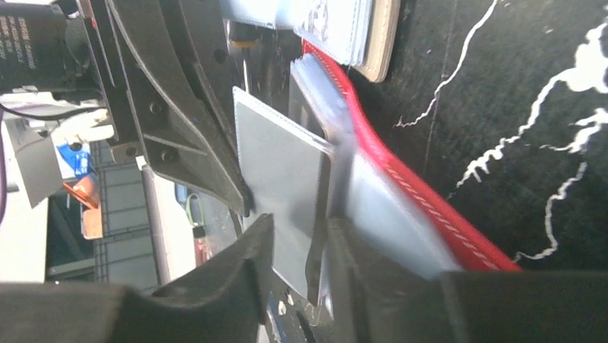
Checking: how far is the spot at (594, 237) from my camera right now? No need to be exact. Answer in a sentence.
Along the camera's viewing axis, the spot at (594, 237) is 80 mm out.
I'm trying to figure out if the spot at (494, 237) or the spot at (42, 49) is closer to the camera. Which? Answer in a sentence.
Checking the spot at (494, 237) against the spot at (42, 49), the one with less depth is the spot at (494, 237).
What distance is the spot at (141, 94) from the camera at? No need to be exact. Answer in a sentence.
The range from the camera to the spot at (141, 94) is 195 mm.
